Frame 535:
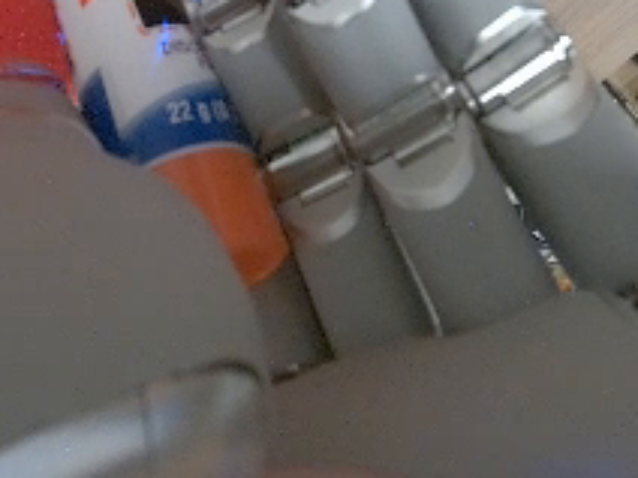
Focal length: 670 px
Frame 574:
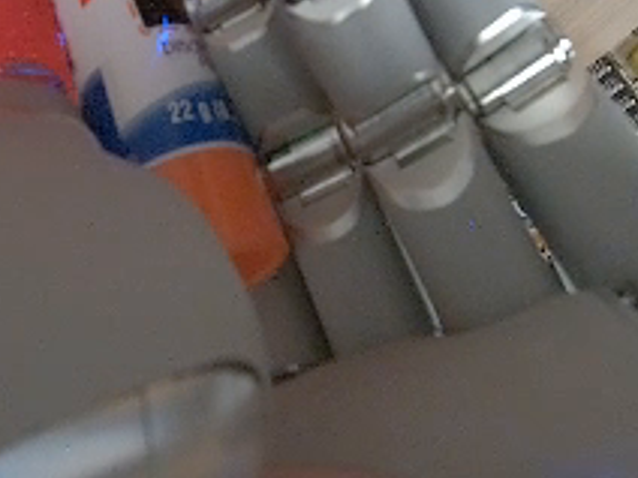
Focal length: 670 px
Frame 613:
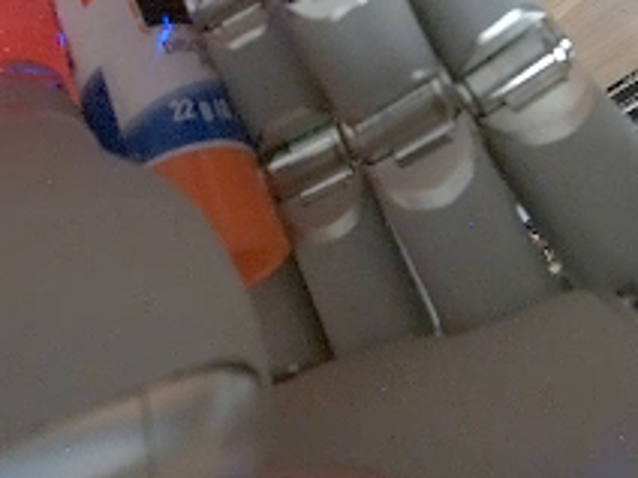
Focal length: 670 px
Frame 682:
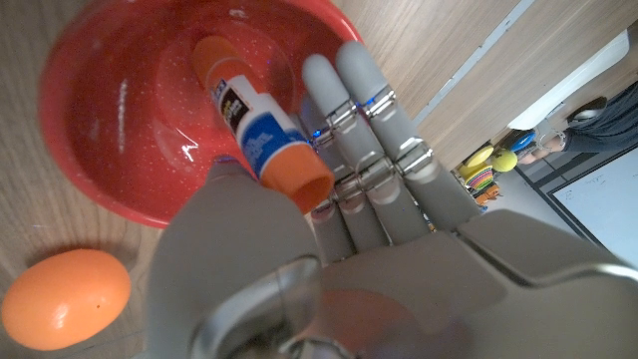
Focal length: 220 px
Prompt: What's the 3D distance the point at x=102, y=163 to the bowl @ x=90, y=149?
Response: 10 mm

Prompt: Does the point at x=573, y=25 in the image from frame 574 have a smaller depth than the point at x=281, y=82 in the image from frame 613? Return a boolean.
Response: False

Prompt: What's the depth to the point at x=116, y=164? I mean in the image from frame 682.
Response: 117 mm

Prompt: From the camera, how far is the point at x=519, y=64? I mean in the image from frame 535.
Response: 87 mm

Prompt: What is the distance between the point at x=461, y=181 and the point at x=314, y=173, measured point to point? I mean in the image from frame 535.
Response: 19 mm

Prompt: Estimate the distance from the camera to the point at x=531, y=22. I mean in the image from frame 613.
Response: 87 mm

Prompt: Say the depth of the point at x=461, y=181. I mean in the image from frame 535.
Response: 88 mm

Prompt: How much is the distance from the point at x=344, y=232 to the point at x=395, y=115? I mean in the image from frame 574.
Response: 17 mm

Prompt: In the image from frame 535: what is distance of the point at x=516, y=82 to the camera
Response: 88 mm

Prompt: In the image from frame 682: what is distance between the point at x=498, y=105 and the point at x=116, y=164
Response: 456 mm

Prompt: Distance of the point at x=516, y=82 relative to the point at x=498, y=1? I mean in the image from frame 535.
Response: 10 mm

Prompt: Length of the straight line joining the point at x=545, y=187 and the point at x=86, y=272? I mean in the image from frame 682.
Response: 2144 mm

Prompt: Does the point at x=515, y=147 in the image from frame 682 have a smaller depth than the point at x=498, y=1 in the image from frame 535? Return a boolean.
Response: False

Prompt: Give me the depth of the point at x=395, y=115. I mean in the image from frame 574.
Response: 86 mm

